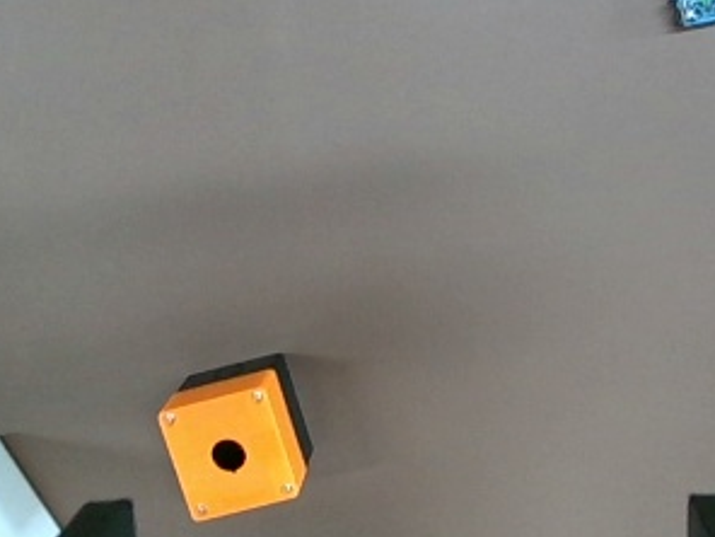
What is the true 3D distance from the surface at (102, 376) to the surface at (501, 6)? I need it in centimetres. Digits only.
37.1
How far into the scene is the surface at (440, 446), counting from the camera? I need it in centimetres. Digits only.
66.7
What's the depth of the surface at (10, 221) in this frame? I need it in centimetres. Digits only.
65.9
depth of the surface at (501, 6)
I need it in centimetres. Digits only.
58.3
